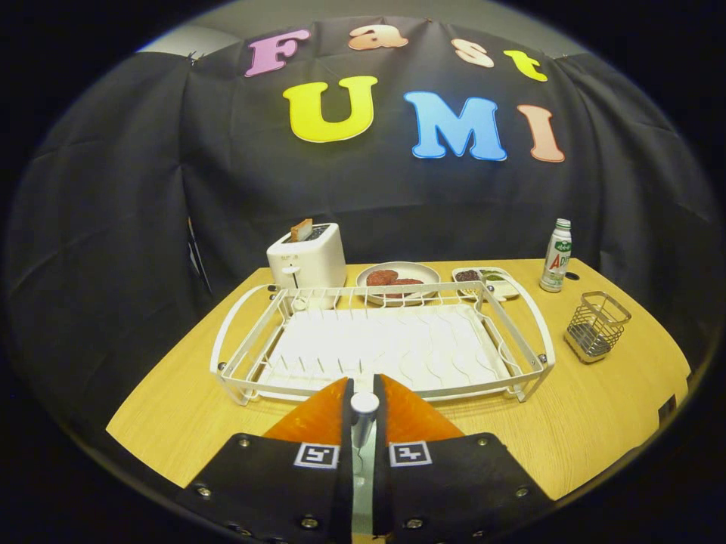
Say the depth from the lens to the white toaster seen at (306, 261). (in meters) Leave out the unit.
0.464
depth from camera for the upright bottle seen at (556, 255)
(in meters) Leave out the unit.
0.456
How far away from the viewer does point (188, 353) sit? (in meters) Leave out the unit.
0.372
